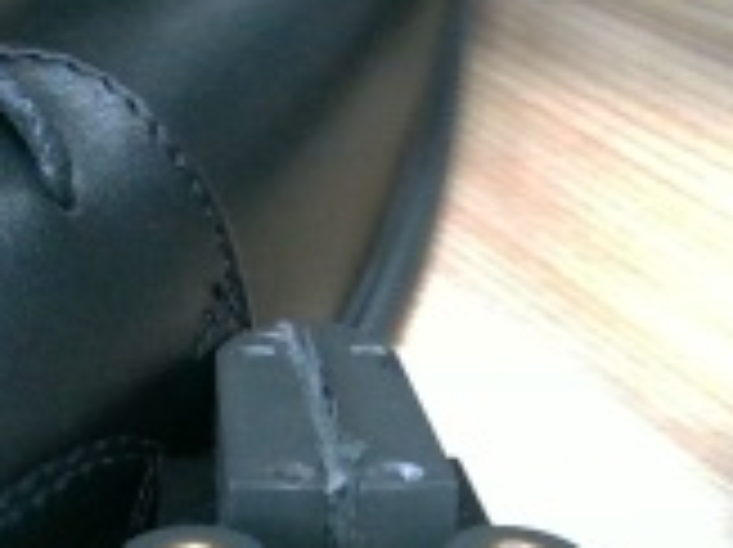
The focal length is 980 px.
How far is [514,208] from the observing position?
17.0 centimetres

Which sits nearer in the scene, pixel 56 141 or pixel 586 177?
pixel 56 141

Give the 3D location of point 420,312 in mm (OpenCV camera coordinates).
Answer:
(8, 6, 163)

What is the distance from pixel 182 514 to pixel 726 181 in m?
0.116

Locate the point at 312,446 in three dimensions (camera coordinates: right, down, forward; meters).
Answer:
(-0.005, 0.015, 0.083)

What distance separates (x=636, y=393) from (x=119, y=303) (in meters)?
0.093

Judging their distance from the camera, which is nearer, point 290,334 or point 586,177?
point 290,334

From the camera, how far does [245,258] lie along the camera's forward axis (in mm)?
106

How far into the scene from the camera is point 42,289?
0.263ft

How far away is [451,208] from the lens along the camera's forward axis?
0.171 meters

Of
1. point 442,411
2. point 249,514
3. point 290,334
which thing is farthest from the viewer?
point 442,411

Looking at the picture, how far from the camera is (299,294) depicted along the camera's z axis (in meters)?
0.130

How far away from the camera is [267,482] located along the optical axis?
0.257 feet

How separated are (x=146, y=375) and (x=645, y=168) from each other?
10.9cm

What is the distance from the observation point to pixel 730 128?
17.4 cm

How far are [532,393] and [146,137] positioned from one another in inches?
3.31

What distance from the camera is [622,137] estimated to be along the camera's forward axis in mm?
175

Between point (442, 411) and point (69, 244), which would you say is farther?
point (442, 411)

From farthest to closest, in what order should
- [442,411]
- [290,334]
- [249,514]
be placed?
[442,411] > [290,334] > [249,514]

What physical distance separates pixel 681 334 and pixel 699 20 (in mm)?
61

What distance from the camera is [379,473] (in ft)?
0.263

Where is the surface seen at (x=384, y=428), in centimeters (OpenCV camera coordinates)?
(0.1, 1.4, 8.7)

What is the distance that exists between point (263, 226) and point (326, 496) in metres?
0.040
